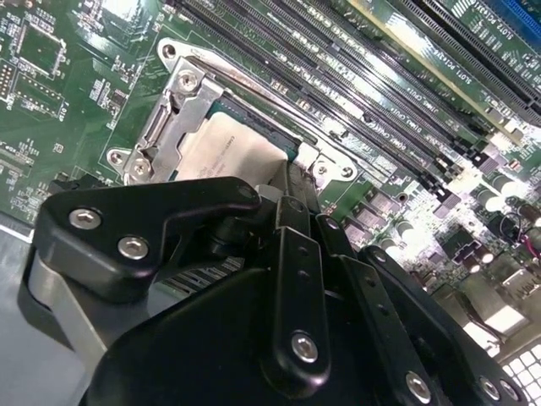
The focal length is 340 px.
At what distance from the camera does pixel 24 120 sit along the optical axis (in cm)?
15.3

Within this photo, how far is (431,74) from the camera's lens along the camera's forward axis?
0.455 ft

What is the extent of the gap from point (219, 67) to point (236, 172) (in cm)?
4.6

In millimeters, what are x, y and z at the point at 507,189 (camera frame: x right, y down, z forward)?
(112, -5, 156)

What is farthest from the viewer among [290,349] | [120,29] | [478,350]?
[120,29]

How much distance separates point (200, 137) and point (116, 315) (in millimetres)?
95

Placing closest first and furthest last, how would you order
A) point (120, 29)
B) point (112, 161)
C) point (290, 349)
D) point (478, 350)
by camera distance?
point (290, 349), point (478, 350), point (120, 29), point (112, 161)

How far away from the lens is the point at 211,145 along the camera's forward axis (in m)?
0.15

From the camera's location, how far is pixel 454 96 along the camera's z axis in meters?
0.14

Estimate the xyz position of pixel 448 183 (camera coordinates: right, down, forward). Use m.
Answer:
(0.080, -0.008, 0.148)

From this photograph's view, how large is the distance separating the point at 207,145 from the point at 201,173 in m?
0.01

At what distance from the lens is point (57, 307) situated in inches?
2.76

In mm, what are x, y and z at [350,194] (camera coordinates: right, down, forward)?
(41, -3, 168)

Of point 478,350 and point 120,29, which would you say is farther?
point 120,29

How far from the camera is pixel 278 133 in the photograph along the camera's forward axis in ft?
0.49

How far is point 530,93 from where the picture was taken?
5.31 inches

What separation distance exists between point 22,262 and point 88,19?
0.12m

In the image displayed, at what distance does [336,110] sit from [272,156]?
0.113 feet

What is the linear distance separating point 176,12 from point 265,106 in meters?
0.05

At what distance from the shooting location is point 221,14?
13.0cm

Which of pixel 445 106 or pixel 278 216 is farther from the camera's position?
pixel 445 106

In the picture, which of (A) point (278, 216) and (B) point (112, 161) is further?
(B) point (112, 161)

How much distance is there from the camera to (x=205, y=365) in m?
0.06
